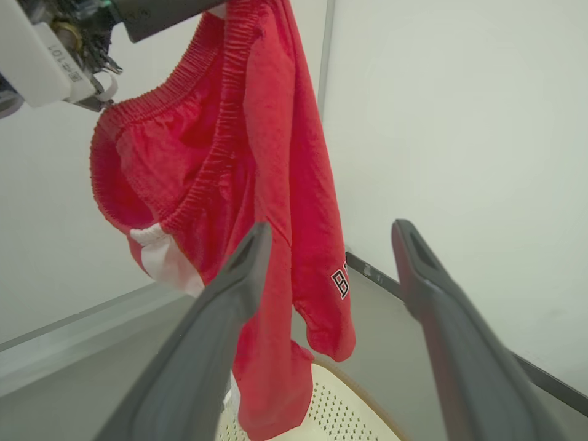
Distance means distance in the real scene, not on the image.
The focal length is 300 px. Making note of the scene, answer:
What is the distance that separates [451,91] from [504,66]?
0.360ft

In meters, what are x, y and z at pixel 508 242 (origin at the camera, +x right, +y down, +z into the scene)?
(0.480, 0.048, 0.645)

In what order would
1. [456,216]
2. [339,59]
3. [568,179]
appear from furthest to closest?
[339,59]
[456,216]
[568,179]

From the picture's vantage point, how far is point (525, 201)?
611 millimetres

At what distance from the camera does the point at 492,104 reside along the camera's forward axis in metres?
0.634

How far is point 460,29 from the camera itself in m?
0.659

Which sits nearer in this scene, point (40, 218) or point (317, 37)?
point (40, 218)

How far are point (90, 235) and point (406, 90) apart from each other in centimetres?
79.7

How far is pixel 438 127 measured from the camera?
2.368 ft

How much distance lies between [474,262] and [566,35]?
1.528 feet

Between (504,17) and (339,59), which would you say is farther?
(339,59)

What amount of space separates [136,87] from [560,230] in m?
0.854

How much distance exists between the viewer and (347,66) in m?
0.880

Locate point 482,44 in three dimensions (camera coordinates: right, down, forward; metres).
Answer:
(0.395, -0.369, 0.633)

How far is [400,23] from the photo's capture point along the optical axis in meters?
0.754

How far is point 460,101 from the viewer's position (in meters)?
0.679

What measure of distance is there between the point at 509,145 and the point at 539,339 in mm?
434

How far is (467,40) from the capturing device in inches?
25.69

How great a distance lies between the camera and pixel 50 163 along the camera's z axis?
56.3 cm

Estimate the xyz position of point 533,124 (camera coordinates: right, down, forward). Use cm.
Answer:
(47.8, -19.3, 58.5)

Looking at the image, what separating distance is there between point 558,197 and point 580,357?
331 mm

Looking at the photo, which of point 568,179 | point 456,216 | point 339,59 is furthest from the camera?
point 339,59

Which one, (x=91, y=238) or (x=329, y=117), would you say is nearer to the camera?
(x=91, y=238)
